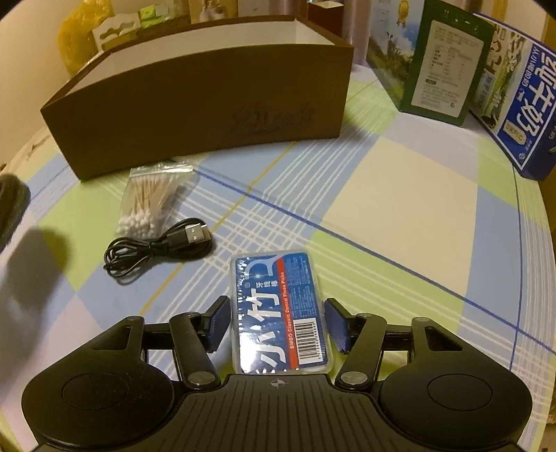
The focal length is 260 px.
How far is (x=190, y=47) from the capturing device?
33.6cm

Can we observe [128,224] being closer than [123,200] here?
Yes

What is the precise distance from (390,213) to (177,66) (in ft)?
0.78

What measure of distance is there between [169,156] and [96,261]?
0.464ft

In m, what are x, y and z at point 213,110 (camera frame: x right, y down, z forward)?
(-0.064, -0.129, 0.231)

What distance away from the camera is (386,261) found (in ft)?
0.64

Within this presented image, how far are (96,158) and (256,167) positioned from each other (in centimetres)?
19.2

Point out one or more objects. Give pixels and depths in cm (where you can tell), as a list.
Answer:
- black cable (156, 247)
- table (400, 195): 23.6 cm
- floss box (280, 309): 13.2 cm
- milk cartons (521, 104)

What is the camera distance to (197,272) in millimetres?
193

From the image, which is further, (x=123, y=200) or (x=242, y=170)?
(x=242, y=170)

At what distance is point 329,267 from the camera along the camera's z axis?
19.5cm

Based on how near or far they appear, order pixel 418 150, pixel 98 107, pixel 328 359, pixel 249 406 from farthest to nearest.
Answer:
pixel 418 150
pixel 98 107
pixel 328 359
pixel 249 406

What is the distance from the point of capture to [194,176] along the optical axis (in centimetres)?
25.4

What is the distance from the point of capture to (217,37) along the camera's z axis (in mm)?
332

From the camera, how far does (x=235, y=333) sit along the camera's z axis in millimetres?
126

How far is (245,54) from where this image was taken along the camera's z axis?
187 mm

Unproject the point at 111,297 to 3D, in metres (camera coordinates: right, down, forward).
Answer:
(-0.136, 0.047, 0.177)

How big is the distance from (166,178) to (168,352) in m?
0.16
